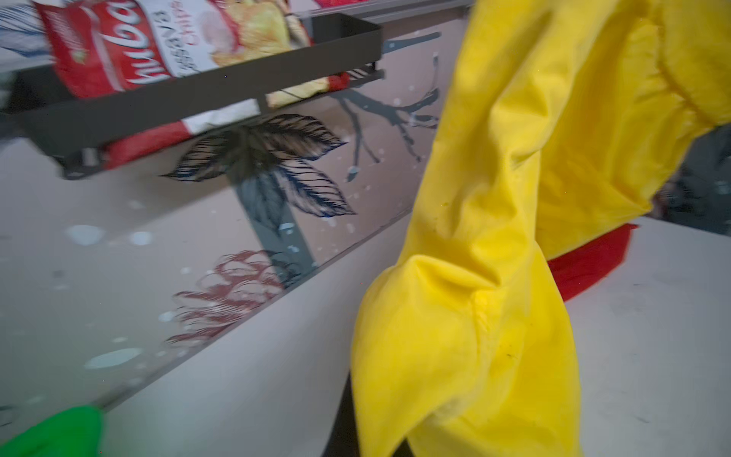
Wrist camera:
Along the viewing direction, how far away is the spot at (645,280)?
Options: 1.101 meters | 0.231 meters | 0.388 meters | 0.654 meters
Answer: 0.388 meters
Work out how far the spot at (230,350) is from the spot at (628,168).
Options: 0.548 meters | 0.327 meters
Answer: 0.548 meters
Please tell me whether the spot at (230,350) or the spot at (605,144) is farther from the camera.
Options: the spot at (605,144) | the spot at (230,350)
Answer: the spot at (230,350)
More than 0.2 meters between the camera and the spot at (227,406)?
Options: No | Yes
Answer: Yes
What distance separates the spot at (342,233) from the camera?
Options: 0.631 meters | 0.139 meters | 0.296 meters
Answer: 0.631 meters
